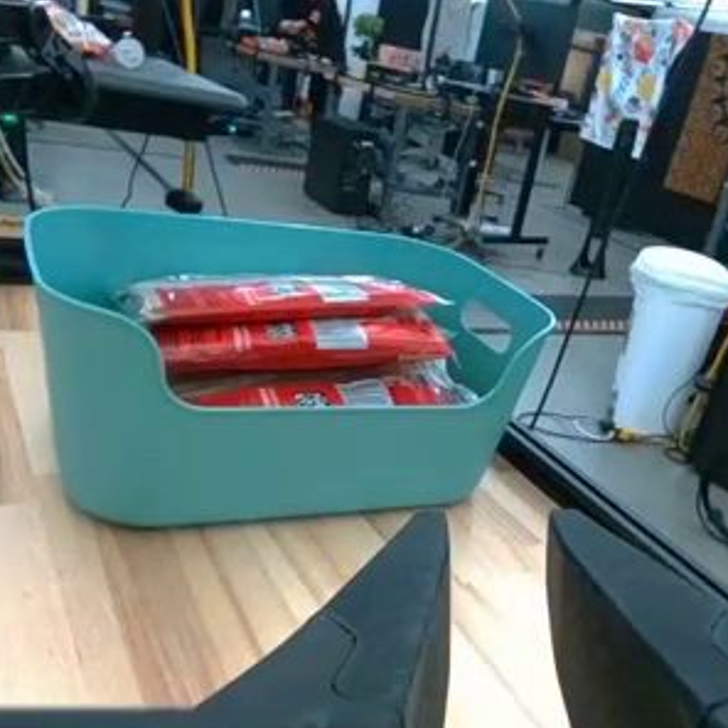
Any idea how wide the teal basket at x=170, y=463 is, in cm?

roughly 24.2cm

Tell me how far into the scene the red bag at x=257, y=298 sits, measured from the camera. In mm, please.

I'd estimate 434mm.

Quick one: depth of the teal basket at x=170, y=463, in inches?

About 14.6in.

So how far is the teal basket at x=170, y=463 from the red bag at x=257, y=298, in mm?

Best guess: 109mm.

